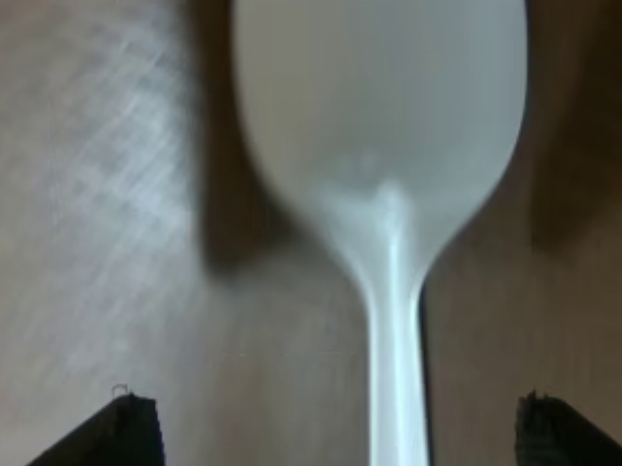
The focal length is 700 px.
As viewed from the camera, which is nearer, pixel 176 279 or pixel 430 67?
pixel 430 67

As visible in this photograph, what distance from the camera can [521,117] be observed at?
95 mm

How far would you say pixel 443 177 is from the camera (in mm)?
100

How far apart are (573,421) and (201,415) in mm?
72

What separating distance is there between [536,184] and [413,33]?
3.0cm

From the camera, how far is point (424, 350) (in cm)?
12.1

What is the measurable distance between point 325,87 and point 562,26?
1.27 inches

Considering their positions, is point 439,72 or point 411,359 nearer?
point 439,72

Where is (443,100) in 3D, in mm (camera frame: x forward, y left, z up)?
(94, -18, 18)

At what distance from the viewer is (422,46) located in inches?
3.56

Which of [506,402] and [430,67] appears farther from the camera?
[506,402]

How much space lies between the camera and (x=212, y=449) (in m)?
0.138

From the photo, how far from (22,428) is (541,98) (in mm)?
112

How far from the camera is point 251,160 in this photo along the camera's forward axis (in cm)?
10.3

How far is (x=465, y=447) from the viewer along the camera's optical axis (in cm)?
13.4

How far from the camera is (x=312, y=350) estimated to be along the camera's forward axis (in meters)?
0.122

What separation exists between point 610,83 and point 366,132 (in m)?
0.034

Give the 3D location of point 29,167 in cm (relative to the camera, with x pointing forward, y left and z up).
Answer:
(10.6, 4.2, 1.0)

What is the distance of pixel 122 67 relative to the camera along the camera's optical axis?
9.6cm

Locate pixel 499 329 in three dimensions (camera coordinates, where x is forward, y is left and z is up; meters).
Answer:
(0.117, -0.031, -0.016)
